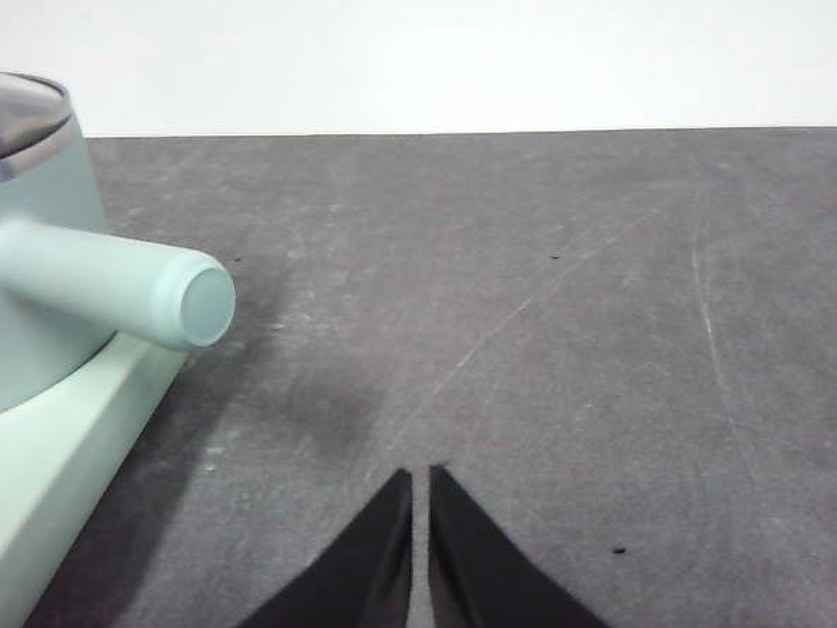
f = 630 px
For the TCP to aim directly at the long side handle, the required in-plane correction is 9.5 cm left and 1.8 cm up.
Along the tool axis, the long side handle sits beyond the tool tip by 8.2 cm.
